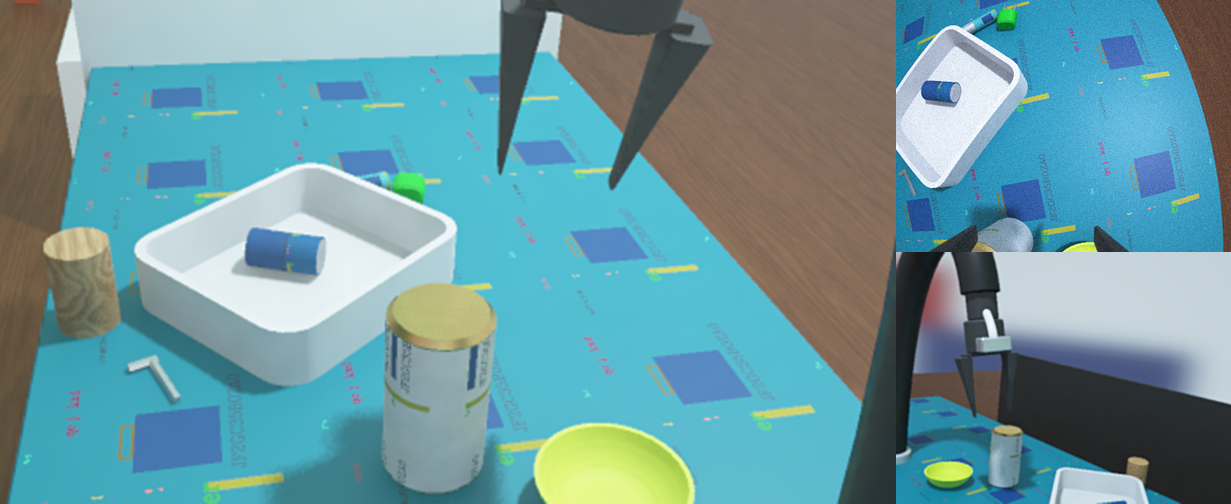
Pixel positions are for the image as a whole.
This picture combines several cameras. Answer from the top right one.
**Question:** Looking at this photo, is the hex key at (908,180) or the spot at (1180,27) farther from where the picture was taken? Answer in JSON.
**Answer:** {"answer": "spot at (1180,27)"}

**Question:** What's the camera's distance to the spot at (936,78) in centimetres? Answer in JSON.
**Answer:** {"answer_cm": 33.8}

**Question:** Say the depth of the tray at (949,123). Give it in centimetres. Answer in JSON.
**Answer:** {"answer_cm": 32.0}

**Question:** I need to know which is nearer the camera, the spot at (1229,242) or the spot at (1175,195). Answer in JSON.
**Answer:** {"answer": "spot at (1175,195)"}

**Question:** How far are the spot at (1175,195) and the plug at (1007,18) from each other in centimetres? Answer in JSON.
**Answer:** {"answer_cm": 37.5}

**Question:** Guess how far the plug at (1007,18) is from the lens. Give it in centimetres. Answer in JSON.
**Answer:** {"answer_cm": 32.5}

